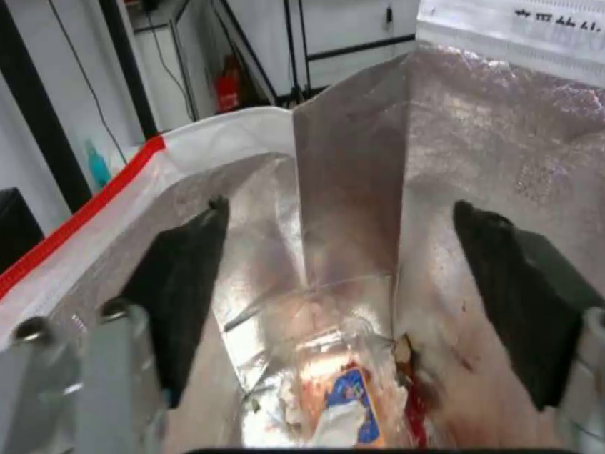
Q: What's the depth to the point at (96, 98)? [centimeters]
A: 111 cm
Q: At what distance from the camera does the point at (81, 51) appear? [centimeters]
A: 106 cm
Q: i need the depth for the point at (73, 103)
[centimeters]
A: 99 cm
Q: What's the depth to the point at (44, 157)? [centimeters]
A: 78 cm
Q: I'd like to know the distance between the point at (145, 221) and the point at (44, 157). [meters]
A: 0.74 m
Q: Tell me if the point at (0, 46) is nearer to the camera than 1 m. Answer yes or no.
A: yes
